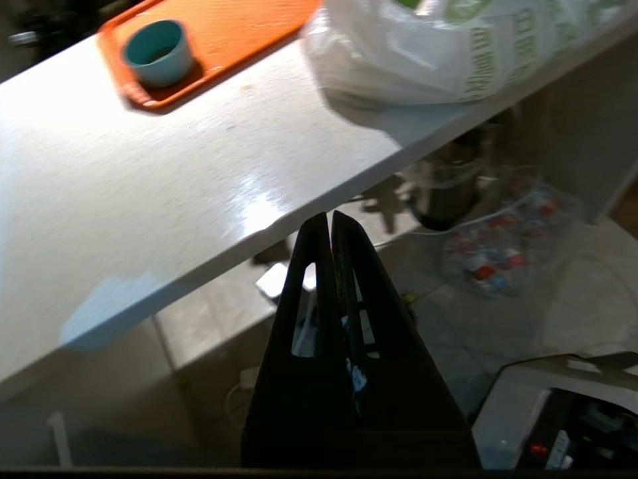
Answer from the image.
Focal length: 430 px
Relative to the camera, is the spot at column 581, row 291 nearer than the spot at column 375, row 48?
No.
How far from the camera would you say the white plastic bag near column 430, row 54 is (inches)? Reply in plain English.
Somewhere near 18.8 inches.
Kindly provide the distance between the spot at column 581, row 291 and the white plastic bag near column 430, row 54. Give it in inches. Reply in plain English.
Around 41.9 inches.
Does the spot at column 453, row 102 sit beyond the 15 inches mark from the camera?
Yes.
